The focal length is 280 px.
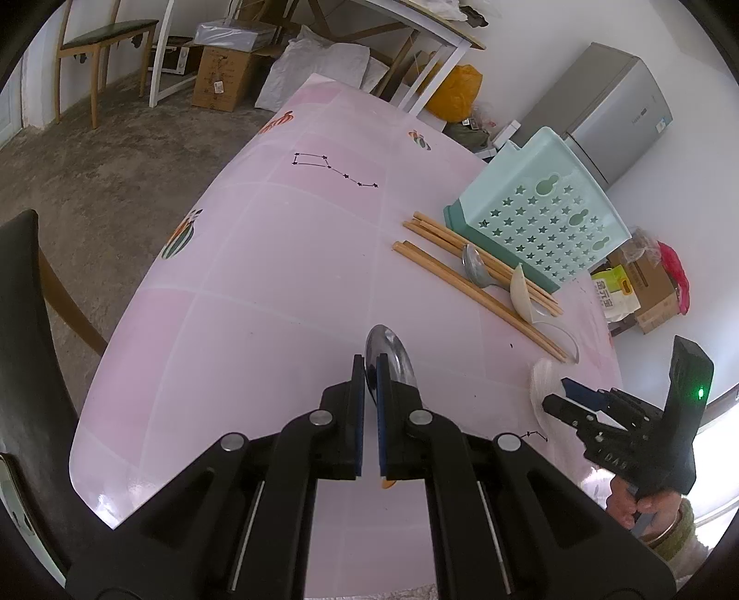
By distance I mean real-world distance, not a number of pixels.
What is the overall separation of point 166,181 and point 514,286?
0.928 m

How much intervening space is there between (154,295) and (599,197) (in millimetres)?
360

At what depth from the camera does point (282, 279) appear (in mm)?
155

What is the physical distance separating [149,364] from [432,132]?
20.13 inches

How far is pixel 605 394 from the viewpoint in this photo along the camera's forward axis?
7.58 inches

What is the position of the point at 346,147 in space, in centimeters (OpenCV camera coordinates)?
(-2.5, -15.0, 26.5)

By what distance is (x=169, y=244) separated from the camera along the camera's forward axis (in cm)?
15.8

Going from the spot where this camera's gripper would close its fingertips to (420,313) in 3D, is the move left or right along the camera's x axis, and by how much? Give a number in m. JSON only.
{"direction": "right", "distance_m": 0.034}

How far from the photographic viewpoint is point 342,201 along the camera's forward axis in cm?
21.5

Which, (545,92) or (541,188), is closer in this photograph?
(541,188)

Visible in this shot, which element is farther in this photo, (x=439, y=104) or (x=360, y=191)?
(x=439, y=104)

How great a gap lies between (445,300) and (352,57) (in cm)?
139.8

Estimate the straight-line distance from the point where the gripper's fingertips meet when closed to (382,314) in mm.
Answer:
52

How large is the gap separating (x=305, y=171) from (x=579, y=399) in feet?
1.021

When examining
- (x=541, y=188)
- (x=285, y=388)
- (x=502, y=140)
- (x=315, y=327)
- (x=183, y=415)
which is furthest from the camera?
(x=502, y=140)

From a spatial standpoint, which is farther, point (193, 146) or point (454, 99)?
point (454, 99)

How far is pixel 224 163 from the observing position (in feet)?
2.624

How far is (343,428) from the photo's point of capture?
75mm

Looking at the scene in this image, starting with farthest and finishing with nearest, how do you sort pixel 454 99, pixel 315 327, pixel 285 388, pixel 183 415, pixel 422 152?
pixel 454 99 > pixel 422 152 > pixel 315 327 > pixel 285 388 > pixel 183 415

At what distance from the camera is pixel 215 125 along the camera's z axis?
2.865 feet

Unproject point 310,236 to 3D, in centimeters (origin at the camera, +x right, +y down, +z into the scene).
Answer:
(-4.0, -3.8, 18.0)

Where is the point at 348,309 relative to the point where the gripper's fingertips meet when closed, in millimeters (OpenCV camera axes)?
(-13, -25, 35)

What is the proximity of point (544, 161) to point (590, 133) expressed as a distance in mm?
1794

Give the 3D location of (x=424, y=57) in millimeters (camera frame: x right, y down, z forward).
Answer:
(324, -1452, 1269)

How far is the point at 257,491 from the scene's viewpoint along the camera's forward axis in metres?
0.057

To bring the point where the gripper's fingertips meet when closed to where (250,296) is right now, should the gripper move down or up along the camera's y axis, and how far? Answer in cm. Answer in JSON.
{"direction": "up", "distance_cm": 3.3}

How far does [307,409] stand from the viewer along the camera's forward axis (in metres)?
0.125
